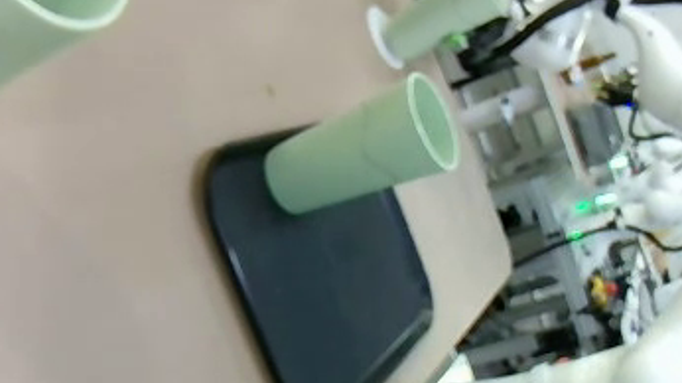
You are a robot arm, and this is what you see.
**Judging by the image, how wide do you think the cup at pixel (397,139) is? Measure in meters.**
about 0.069 m

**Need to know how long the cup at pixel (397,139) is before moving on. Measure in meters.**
about 0.176 m

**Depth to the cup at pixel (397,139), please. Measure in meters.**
about 0.563 m

